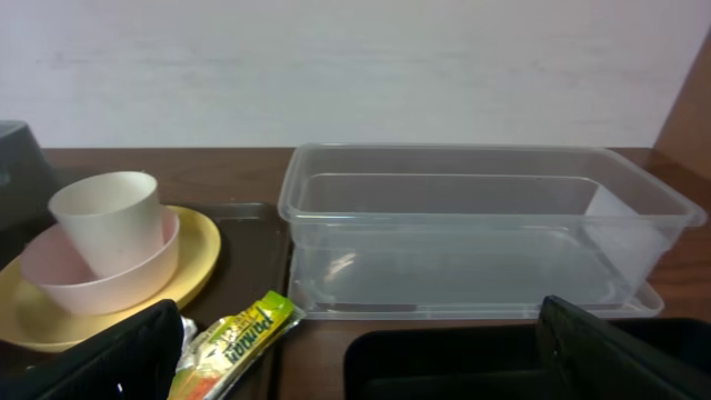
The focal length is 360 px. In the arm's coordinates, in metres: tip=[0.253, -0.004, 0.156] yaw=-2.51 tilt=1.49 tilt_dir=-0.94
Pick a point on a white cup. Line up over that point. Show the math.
White cup: pixel (106, 222)
Going straight down, the gripper lands: below the picture
Offset right in the picture: about -0.189 m
Offset up in the picture: about 0.162 m
Picture right, in the arm's axes = (cos(yaw), sin(yaw)) = (cos(-2.51), sin(-2.51)) = (-0.807, -0.590)
Picture up, in the arm's axes = (-sin(yaw), cos(yaw)) = (0.590, -0.807)
Move = offset right * picture right + offset up * picture up = -0.189 * (-0.807, -0.590) + 0.162 * (0.590, -0.807) = (0.248, -0.019) m
Target = tip + move = (0.253, -0.004) + (0.248, -0.019) = (0.501, -0.023) m
Distance to move = sqrt(0.248^2 + (-0.019)^2) = 0.249 m
Lined up already (within 0.02 m)? 0.249 >= 0.02, so no
